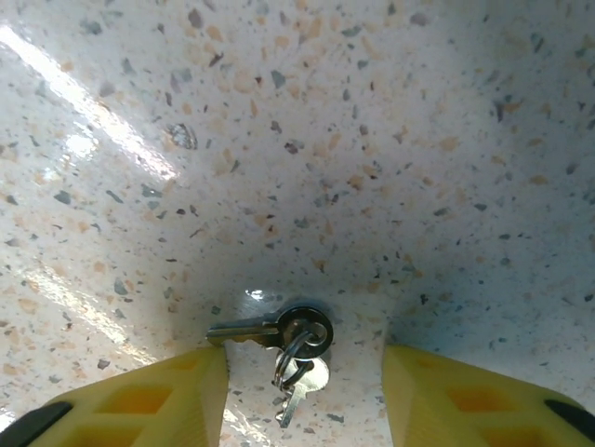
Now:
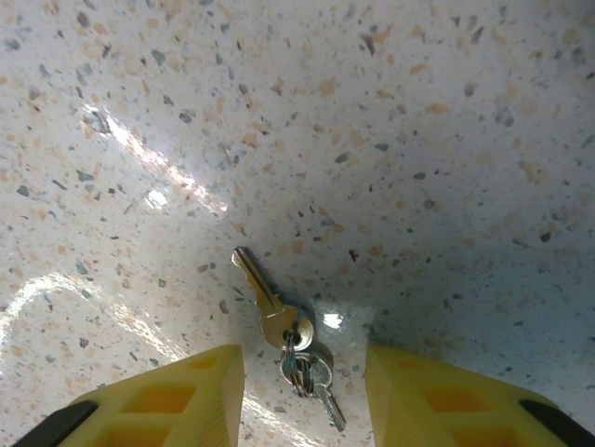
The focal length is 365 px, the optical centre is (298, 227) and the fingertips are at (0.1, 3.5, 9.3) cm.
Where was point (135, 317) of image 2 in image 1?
[175, 341]
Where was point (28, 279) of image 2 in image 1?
[45, 295]
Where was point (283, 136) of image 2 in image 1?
[390, 183]
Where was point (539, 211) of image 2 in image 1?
[591, 277]
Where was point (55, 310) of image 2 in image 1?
[74, 329]
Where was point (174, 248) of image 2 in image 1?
[240, 277]
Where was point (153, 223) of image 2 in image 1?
[223, 250]
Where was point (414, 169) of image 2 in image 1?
[502, 229]
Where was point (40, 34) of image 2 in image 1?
[133, 24]
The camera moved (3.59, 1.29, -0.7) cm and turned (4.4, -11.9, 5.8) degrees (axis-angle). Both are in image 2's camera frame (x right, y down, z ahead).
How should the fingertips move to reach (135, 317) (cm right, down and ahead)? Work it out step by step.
Same point in image 1: (175, 341)
Lens distortion: small
Corrected for the turn = (175, 341) rotated by (-4.4, 11.9, -5.8) degrees = (266, 375)
Shift in x = 266 - 135 = 131 px
Pixels from centre = 266 - 298 = -32 px
Depth = (focal length · move right - pixels from centre · move ahead) / shift = (365 · 3.59 - (-32) · (-0.7)) / 131 = (1310.35 - 22.4) / 131 = 1287.95 / 131 = 9.8 cm
Right of the camera = (x - centre x) · depth / focal length = (135 - 298) · 9.8 / 365 = -4.4 cm
Down from the camera = (y - centre y) · depth / focal length = (317 - 227) · 9.8 / 365 = 2.4 cm
From the fingertips = (right, down, depth) - fingertips = (-4.4, 2.4, 9.8) - (0.1, 3.5, 9.3) = (-4.5, -1.1, 0.5) cm
Would the fingertips close on that exact spot? maybe
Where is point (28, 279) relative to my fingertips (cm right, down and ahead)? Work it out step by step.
Same point in image 1: (45, 295)
Lens distortion: small
Corrected for the turn = (45, 295) rotated by (-4.4, 11.9, -5.8) degrees = (149, 335)
Shift in x = 149 - 28 = 121 px
Pixels from centre = 149 - 298 = -149 px
Depth = (focal length · move right - pixels from centre · move ahead) / shift = (365 · 3.59 - (-149) · (-0.7)) / 121 = (1310.35 - 104.3) / 121 = 1206.05 / 121 = 10.0 cm
Right of the camera = (x - centre x) · depth / focal length = (28 - 298) · 10.0 / 365 = -7.4 cm
Down from the camera = (y - centre y) · depth / focal length = (279 - 227) · 10.0 / 365 = 1.4 cm
From the fingertips = (right, down, depth) - fingertips = (-7.4, 1.4, 10.0) - (0.1, 3.5, 9.3) = (-7.5, -2.1, 0.7) cm
Would the fingertips close on that exact spot? no
